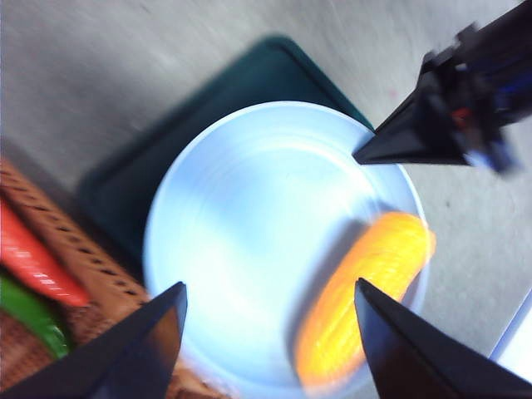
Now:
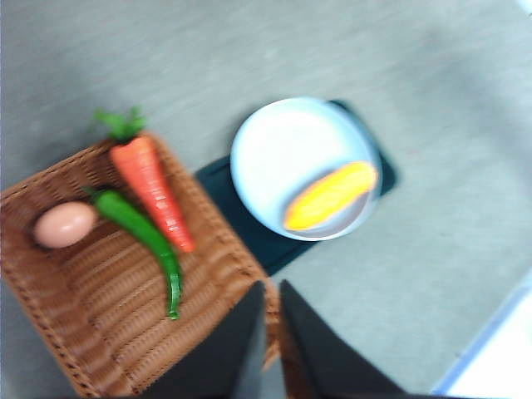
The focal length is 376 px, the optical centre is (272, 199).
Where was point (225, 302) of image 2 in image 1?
hidden
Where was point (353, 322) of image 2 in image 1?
hidden
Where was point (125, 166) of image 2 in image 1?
out of view
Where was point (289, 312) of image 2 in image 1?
on the gripper
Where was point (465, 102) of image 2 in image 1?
[457, 11]
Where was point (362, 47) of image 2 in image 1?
out of view
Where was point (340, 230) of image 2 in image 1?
hidden
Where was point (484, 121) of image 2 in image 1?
hidden
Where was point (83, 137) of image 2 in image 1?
out of view
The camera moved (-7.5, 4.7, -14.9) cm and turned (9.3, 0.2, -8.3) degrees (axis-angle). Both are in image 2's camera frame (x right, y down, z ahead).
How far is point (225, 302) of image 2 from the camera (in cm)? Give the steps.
Same point in image 1: hidden, so can't triangulate
Depth ≈ 43.9 cm
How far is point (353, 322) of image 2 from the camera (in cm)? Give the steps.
Same point in image 1: hidden, so can't triangulate
Depth ≈ 47.5 cm
